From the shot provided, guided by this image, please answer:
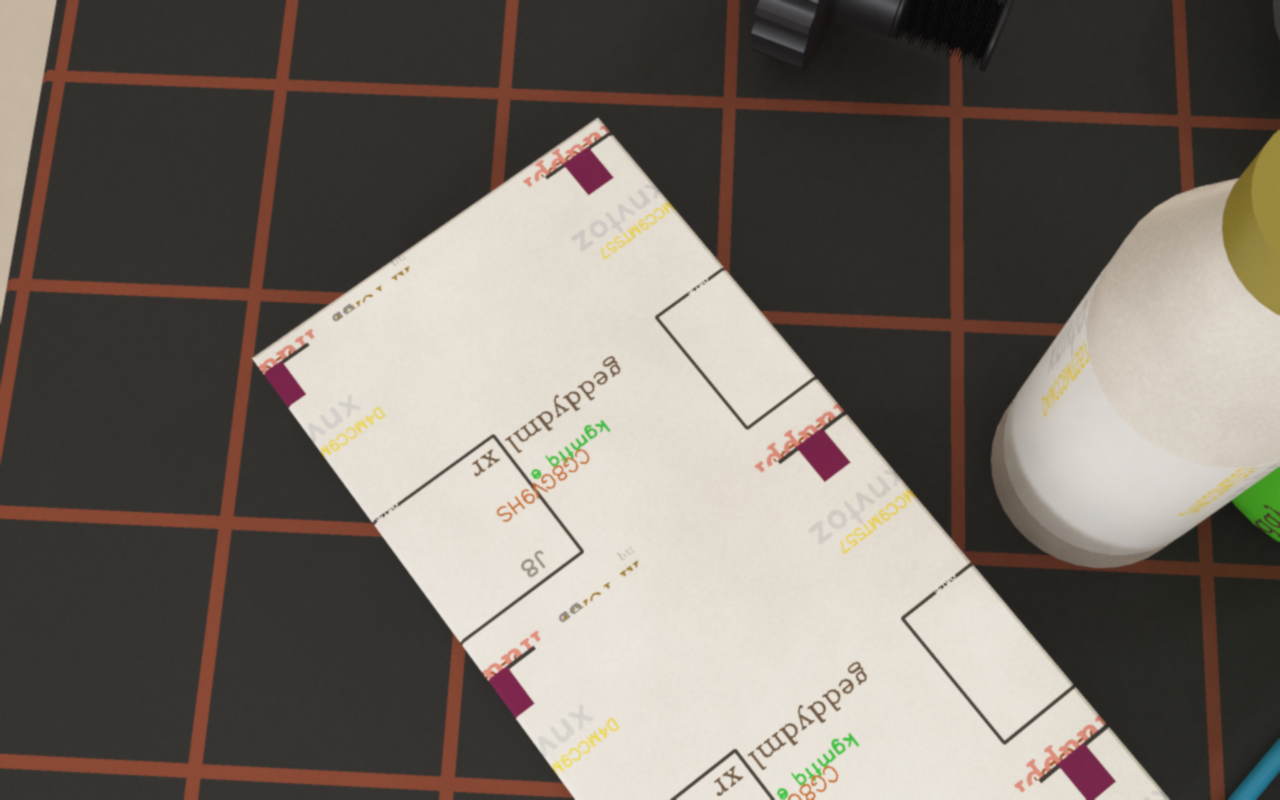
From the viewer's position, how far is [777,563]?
33.3cm

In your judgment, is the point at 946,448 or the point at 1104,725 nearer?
the point at 1104,725

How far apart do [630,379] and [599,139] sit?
0.06 metres

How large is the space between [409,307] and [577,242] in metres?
0.04

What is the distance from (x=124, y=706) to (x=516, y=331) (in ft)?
0.40

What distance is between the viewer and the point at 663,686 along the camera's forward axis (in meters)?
0.33

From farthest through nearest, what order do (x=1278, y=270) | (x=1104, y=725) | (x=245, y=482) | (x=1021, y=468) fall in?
(x=245, y=482) → (x=1021, y=468) → (x=1104, y=725) → (x=1278, y=270)

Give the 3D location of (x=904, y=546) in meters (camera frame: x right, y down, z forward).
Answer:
(0.053, 0.030, 0.334)

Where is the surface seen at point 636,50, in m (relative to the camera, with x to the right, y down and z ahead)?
(-0.001, -0.087, 0.413)

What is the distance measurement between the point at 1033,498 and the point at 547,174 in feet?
0.41

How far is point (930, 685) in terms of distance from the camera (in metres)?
0.33

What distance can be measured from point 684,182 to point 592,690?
13.5 cm

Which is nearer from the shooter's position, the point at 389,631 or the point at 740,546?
the point at 740,546

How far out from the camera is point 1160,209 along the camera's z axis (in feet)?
0.92

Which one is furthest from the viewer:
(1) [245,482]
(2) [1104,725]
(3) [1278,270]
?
(1) [245,482]

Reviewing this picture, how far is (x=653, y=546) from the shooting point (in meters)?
0.33

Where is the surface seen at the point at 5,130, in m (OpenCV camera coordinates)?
(-0.481, -0.204, 1.252)

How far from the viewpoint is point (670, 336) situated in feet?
1.14

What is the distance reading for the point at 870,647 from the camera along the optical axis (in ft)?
1.08

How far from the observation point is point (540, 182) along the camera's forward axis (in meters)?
0.36

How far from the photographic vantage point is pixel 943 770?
1.052 feet

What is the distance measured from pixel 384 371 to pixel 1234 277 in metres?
0.17

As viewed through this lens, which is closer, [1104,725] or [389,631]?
[1104,725]
